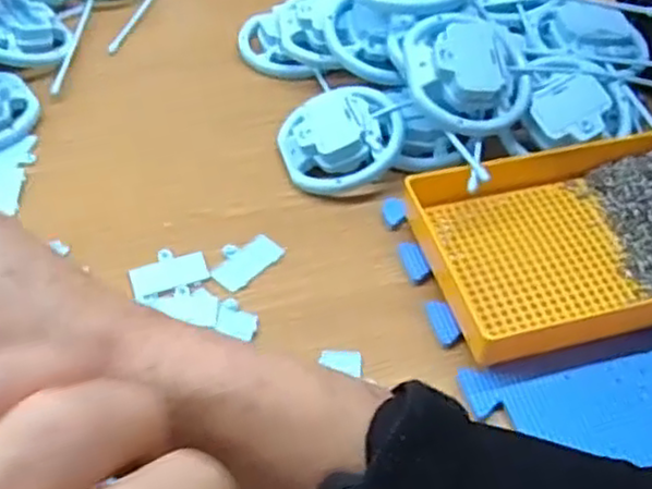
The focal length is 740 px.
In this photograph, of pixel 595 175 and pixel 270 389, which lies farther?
pixel 595 175

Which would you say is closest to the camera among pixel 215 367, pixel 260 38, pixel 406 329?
pixel 215 367

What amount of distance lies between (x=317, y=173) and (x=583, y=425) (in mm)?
278

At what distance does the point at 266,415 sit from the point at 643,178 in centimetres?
45.3

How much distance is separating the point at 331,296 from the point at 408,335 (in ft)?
0.202

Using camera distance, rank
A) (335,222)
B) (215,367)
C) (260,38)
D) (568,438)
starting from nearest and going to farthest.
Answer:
(215,367), (568,438), (335,222), (260,38)

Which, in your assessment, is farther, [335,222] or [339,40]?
[339,40]

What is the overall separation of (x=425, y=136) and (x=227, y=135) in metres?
0.176

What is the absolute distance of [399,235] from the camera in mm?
554

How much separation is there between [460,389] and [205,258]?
0.671 ft

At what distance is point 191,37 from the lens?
2.479ft

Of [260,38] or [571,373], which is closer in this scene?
[571,373]

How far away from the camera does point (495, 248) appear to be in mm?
535

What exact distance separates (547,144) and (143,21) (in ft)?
1.414

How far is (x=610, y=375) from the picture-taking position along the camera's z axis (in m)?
0.469

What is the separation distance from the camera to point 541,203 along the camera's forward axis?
0.562m

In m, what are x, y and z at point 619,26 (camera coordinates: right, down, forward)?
(0.256, -0.190, 0.649)

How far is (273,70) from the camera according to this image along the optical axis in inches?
27.93

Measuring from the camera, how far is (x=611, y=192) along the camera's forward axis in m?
0.558

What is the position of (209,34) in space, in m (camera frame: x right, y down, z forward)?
(-0.118, -0.214, 0.758)

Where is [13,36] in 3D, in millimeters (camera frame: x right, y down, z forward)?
(-285, -190, 681)

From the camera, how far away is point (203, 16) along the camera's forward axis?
2.561 ft

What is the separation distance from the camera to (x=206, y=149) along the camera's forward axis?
0.642 meters
